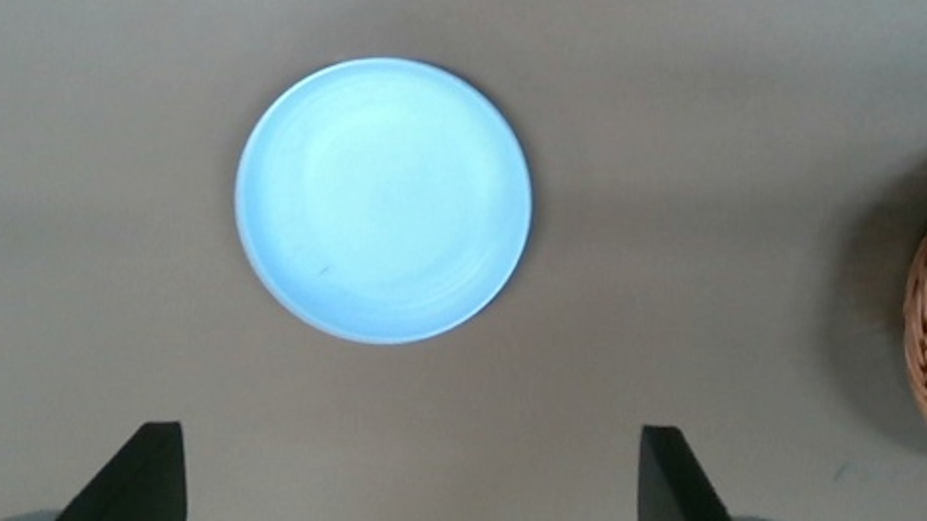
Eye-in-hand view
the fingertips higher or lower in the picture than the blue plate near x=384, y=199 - Lower
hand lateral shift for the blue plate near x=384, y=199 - Left by 0.043 meters
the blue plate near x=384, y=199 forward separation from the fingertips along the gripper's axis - 0.381 meters
